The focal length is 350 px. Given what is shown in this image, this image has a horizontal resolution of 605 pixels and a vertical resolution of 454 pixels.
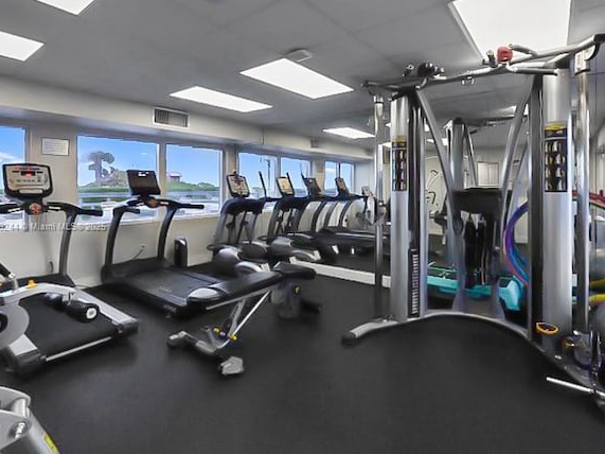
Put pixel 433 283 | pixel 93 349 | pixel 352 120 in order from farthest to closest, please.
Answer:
1. pixel 352 120
2. pixel 433 283
3. pixel 93 349

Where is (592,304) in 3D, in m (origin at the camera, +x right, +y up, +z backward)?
(2.27, -0.61, -2.65)

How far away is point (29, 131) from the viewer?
13.9ft

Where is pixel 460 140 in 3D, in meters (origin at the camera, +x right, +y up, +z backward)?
(2.00, 1.09, -4.33)

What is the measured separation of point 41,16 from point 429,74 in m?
2.80

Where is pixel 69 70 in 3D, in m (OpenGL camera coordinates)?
(-2.27, 1.53, -3.43)

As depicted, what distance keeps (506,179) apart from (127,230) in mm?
4767

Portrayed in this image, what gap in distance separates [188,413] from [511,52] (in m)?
3.02

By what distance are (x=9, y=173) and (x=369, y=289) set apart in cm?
407

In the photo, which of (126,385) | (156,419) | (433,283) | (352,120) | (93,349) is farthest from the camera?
(352,120)

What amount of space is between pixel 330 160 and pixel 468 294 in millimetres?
5691

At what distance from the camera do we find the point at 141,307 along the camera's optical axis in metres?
3.68

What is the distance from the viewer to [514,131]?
9.09 feet

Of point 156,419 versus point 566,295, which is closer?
point 156,419

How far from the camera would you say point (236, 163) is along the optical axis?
263 inches

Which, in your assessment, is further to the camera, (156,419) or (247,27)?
(247,27)

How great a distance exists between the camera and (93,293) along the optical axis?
420 centimetres

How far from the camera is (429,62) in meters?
3.20

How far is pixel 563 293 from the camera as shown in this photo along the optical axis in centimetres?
233

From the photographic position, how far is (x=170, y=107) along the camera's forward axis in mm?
4856

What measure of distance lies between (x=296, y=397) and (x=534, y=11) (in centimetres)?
300

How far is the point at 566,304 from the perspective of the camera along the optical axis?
7.64ft

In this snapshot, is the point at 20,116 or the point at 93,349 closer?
the point at 93,349
